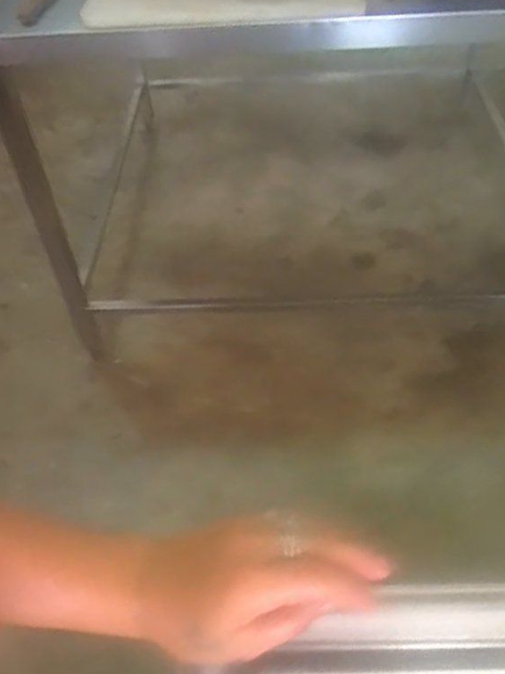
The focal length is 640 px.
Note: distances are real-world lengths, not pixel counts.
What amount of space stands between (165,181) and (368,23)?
4.030 feet

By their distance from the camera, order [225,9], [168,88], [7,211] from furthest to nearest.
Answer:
[168,88] → [7,211] → [225,9]

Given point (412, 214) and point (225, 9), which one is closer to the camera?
point (225, 9)

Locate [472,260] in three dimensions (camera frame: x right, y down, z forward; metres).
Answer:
(0.611, -0.213, 1.755)

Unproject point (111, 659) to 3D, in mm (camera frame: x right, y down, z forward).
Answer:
(-254, 578, 1216)

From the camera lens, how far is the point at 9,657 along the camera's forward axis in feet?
3.94

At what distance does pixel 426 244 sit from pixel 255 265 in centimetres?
49.7

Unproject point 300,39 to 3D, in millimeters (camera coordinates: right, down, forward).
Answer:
(80, -500, 1026)

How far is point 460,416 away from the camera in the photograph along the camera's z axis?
1.42m

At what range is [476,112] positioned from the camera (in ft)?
6.98

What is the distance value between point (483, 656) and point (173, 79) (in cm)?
224.0

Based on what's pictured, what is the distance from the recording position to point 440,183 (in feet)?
6.52

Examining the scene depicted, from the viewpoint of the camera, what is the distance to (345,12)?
96.6cm

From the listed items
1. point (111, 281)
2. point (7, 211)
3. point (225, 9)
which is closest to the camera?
point (225, 9)

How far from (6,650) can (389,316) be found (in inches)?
43.13

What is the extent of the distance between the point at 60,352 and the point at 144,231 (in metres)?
0.51

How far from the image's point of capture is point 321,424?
148.6 centimetres

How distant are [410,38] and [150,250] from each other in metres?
1.07

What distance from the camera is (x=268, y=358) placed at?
5.298 feet

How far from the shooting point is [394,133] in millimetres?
2206

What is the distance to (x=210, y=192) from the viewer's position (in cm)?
207.6

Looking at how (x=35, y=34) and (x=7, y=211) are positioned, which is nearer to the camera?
(x=35, y=34)
